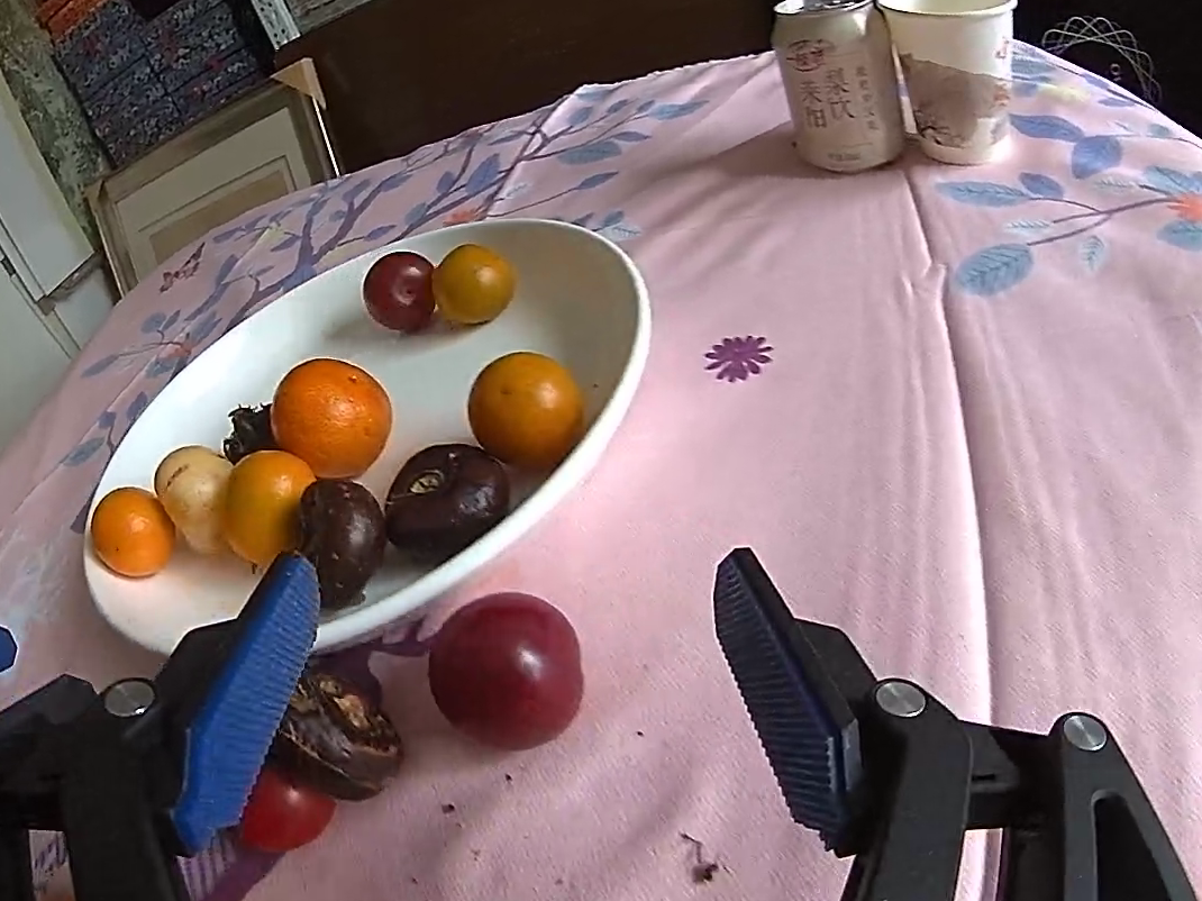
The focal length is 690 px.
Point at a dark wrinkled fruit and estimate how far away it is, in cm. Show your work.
Pixel: (448, 491)
Edge pixels: (390, 542), (494, 457)
Apparent size = sqrt((494 - 390)^2 + (542 - 457)^2) = 134 px
Actual size ≈ 4.1 cm
Depth = focal length * actual size / apparent size = 690 * 4.1 / 134 = 21.1 cm
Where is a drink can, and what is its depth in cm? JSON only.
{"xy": [829, 39], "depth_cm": 28.2}
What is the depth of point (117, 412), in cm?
42.9
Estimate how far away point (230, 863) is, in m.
0.156
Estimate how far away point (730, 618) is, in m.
0.104
